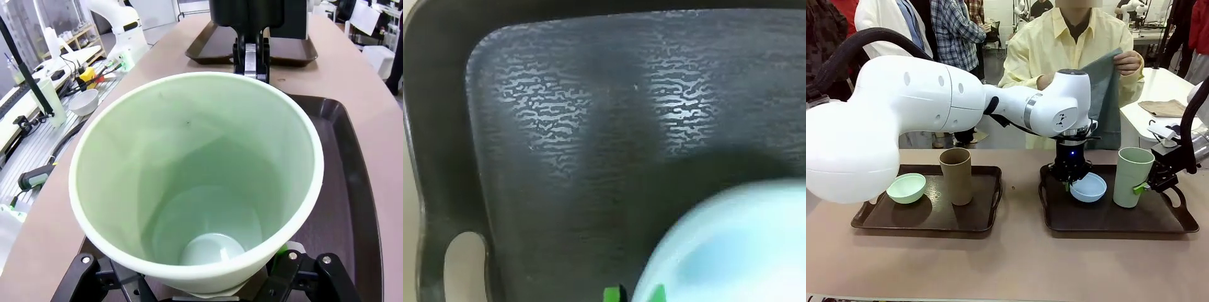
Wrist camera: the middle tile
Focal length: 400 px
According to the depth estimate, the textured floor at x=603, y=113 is 15cm from the camera.
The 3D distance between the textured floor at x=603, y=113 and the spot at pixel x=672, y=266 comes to 7cm.
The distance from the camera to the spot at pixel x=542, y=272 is 17cm.
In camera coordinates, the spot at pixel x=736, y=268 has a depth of 16cm.
